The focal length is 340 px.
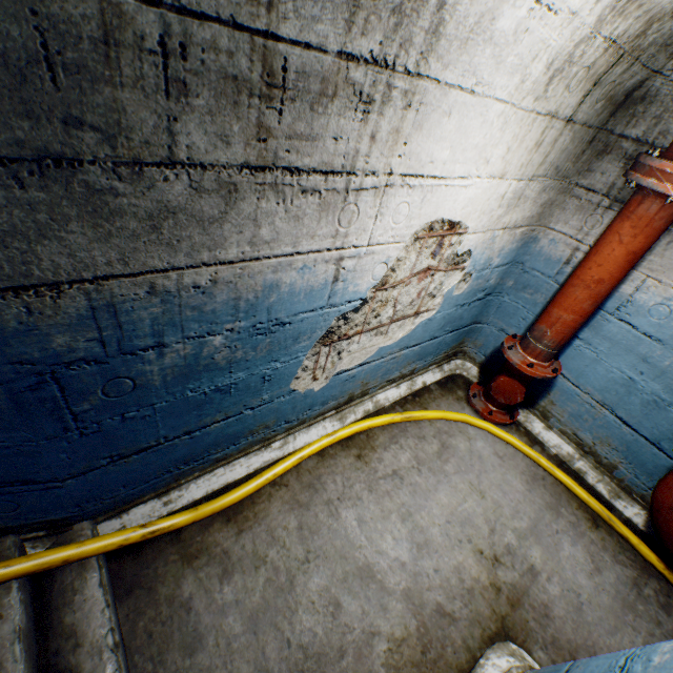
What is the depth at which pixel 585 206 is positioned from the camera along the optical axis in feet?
8.12

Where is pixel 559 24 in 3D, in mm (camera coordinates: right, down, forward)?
(886, -1236, 1334)

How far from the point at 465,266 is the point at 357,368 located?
41.4 inches

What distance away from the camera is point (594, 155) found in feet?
7.58

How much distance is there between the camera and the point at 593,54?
158cm

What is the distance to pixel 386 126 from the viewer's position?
127cm

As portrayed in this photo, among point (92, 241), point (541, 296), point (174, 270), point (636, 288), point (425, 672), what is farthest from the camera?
point (541, 296)

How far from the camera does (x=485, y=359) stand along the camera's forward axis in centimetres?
343

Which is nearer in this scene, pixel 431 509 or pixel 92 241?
pixel 92 241

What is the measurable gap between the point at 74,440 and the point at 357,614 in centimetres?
168

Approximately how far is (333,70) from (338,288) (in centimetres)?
89

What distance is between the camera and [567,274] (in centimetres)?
267

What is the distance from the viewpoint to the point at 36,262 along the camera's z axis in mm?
909

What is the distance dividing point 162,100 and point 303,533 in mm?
2211

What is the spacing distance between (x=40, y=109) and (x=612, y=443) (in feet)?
12.2

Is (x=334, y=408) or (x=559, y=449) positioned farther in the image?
(x=559, y=449)

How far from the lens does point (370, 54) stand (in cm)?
105

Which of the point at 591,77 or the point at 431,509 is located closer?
the point at 591,77

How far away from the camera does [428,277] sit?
217cm

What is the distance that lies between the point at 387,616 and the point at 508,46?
2.76 m

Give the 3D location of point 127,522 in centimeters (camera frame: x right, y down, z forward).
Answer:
(-115, 102, 186)

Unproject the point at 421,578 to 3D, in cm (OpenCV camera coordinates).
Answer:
(51, 147, 204)

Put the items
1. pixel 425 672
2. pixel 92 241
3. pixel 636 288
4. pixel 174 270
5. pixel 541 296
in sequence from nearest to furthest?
pixel 92 241 → pixel 174 270 → pixel 425 672 → pixel 636 288 → pixel 541 296
